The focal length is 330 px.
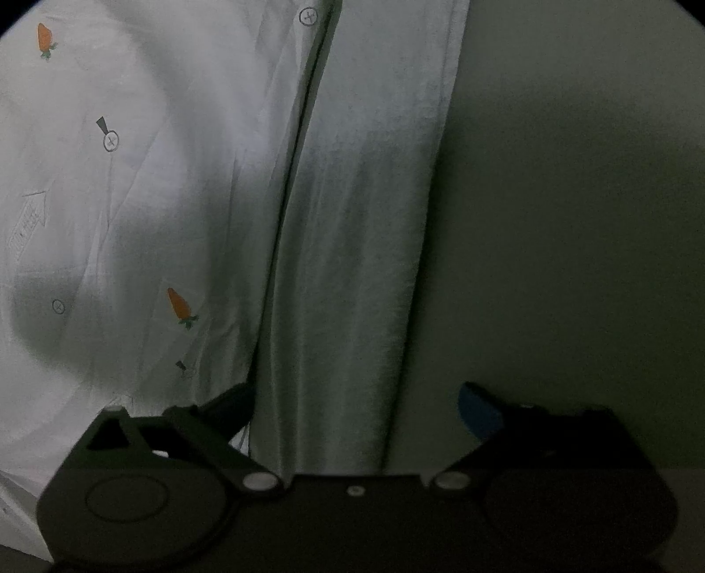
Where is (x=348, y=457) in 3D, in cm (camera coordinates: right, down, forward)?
(-0.9, 12.5, 24.3)

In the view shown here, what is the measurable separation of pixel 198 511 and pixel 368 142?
247 millimetres

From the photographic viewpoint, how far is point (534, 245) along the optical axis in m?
0.114

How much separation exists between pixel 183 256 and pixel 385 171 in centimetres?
35.4

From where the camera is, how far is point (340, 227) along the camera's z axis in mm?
269

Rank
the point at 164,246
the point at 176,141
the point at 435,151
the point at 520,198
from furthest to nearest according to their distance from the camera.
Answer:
the point at 164,246 → the point at 176,141 → the point at 435,151 → the point at 520,198

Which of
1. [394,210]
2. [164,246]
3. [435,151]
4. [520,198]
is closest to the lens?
[520,198]

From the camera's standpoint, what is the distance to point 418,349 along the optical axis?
0.180 metres

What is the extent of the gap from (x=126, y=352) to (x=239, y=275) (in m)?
0.265

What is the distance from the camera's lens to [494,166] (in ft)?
0.426

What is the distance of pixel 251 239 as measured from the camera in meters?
0.463

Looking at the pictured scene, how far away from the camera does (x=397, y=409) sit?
0.644 feet

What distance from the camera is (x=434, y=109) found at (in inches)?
6.42

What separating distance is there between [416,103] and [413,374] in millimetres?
167

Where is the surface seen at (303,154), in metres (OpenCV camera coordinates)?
(-0.069, -0.181, 0.368)

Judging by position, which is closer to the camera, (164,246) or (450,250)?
(450,250)

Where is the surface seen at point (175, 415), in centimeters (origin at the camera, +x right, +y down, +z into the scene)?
(-5.3, 3.2, 7.9)

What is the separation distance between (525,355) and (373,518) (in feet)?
0.316

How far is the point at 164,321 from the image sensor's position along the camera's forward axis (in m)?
0.469

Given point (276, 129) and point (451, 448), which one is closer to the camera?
point (451, 448)

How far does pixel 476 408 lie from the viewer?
113mm

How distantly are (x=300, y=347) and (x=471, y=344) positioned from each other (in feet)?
0.768

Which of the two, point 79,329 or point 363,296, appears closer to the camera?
point 363,296
